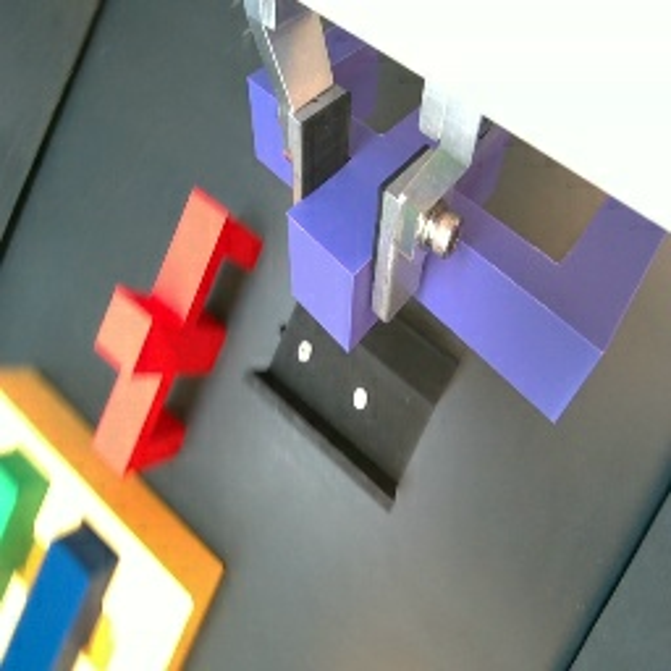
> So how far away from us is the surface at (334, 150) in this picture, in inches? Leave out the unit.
5.9
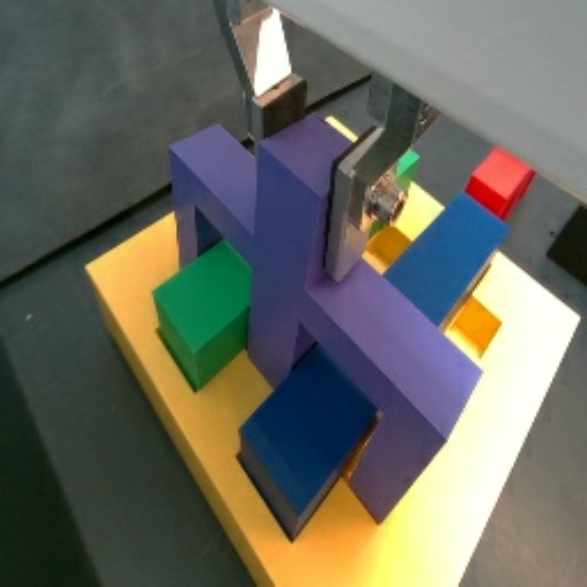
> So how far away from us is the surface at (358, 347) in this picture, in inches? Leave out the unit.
5.1
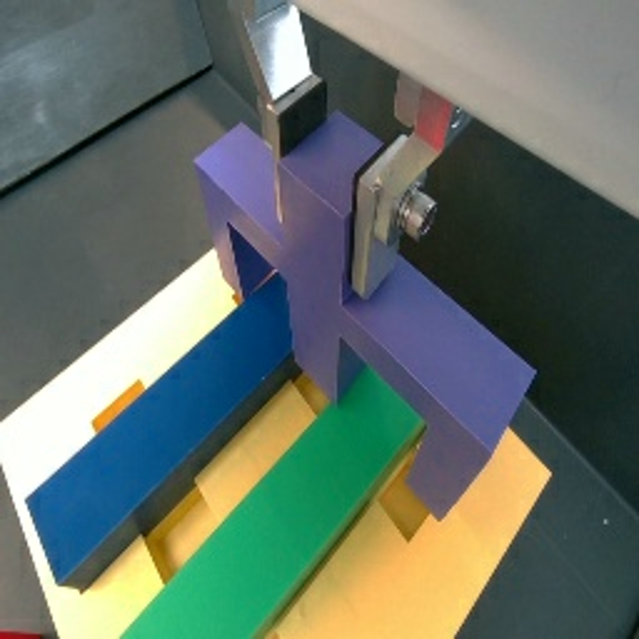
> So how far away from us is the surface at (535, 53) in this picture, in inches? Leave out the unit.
2.4
